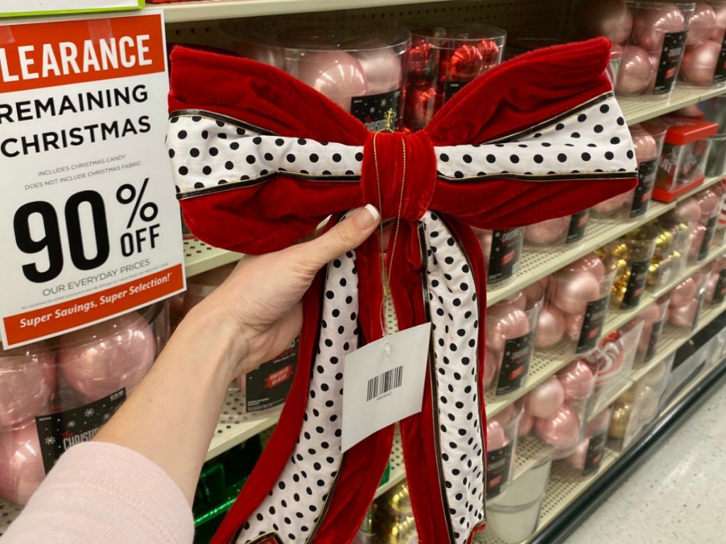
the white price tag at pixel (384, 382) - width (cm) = 7.2
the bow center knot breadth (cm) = 5.5
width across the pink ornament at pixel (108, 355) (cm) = 8.8
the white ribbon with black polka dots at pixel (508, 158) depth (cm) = 76.2
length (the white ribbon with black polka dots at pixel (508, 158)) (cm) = 33.5
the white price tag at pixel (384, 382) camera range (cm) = 81.6
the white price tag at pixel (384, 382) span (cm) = 12.0
